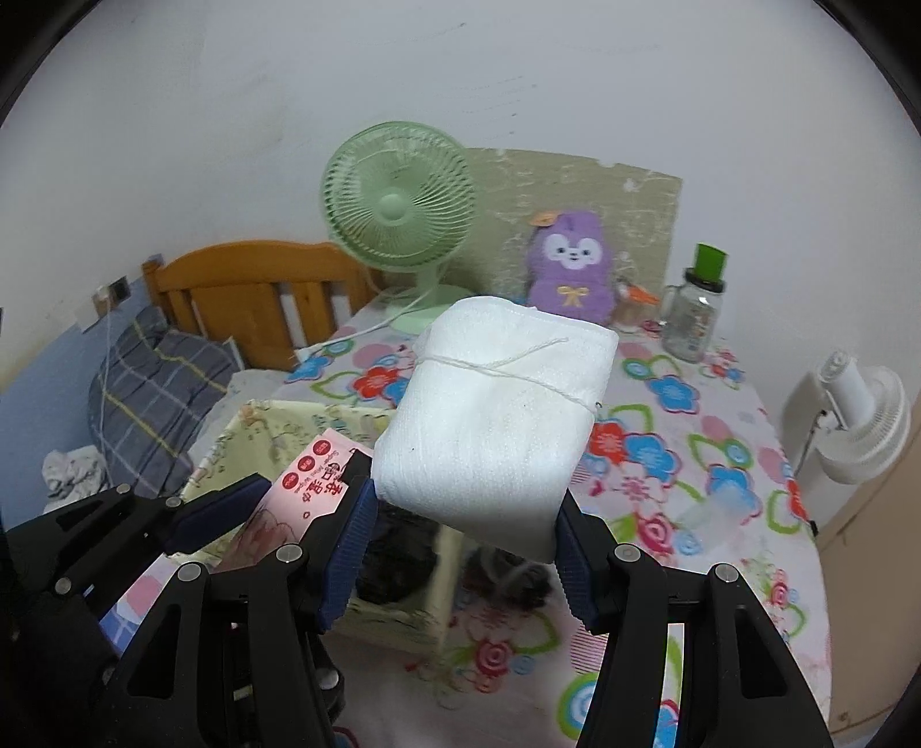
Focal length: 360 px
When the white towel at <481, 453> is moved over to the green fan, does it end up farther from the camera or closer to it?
Farther
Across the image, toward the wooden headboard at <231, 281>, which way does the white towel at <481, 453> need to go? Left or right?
Left
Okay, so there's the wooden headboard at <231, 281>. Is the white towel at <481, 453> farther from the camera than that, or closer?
Closer
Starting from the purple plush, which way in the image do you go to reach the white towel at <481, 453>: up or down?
Down
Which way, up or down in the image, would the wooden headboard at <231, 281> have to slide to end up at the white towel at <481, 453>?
Down
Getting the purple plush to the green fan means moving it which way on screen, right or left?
Left
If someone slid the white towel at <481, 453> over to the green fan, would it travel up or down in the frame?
Up
